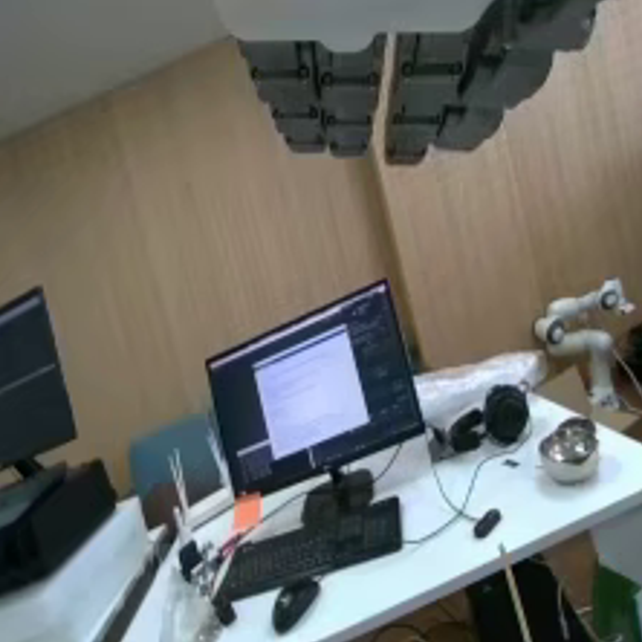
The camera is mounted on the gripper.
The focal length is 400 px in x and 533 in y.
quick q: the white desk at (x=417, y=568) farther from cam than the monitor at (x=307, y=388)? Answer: Nope
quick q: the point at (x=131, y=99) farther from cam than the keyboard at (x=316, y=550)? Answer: Yep
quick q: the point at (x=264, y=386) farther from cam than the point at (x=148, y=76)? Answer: Nope
